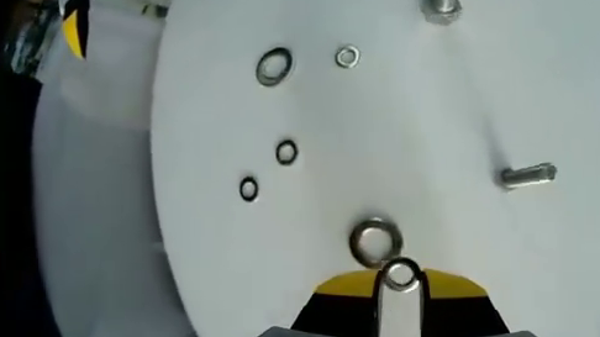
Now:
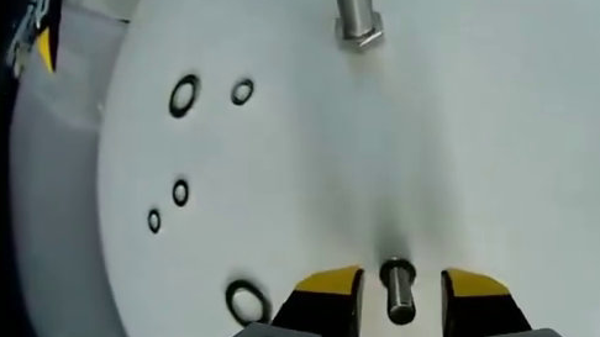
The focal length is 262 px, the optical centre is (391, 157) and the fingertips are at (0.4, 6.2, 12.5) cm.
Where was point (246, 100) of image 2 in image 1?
[350, 64]
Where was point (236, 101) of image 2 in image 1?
[340, 64]
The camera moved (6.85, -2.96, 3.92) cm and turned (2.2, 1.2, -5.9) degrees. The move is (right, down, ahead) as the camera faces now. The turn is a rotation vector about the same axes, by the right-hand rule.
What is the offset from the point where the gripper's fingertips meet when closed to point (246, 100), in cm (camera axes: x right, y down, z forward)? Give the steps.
Match in image 1: (350, 64)
Lens distortion: too large to triangulate
Depth ≈ 15.1 cm
Right of the camera ≈ -9.5 cm
Down from the camera ≈ -3.7 cm
Offset = (right, down, depth) − fingertips = (-9.5, -3.7, 15.1) − (0.4, 6.2, 12.5) = (-9.9, -9.9, 2.6) cm
Is that point where the fingertips would close? no
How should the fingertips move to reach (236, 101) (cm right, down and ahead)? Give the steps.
Match in image 1: (340, 64)
Lens distortion: too large to triangulate
Depth ≈ 15.1 cm
Right of the camera ≈ -10.4 cm
Down from the camera ≈ -3.8 cm
Offset = (right, down, depth) − fingertips = (-10.4, -3.8, 15.1) − (0.4, 6.2, 12.5) = (-10.8, -10.0, 2.6) cm
Is that point where the fingertips would close? no
